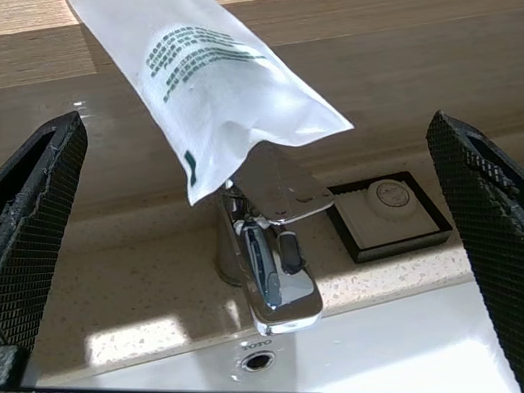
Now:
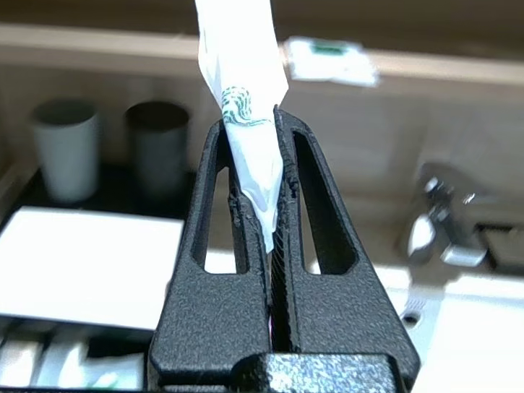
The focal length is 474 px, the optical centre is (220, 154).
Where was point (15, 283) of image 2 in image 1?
out of view
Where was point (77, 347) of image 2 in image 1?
out of view
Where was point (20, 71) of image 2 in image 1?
out of view
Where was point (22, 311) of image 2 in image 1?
out of view
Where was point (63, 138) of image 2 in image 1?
out of view
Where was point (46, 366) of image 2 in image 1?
out of view
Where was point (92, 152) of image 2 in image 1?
out of view
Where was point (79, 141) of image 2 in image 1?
out of view
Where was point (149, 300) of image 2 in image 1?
out of view
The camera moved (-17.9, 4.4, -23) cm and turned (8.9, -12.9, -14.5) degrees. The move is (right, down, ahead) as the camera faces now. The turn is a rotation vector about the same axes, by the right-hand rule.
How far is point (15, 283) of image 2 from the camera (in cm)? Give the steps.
In image 1: out of view, so can't triangulate
Depth ≈ 47.8 cm
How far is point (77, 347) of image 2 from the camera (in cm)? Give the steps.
In image 1: out of view, so can't triangulate
Depth ≈ 46.6 cm
